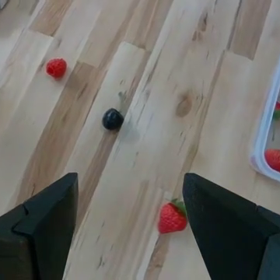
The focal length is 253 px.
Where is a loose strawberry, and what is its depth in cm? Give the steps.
Location: (171, 218)
Endpoints: (172, 201), (172, 231)
Apparent size = 231 - 201 = 30 px
Real size ≈ 3.3 cm
Distance from the camera = focal length * real size / apparent size = 253 * 3.3 / 30 = 27.8 cm
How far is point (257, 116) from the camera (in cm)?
32.5
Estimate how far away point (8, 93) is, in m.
0.326
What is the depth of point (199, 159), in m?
0.312
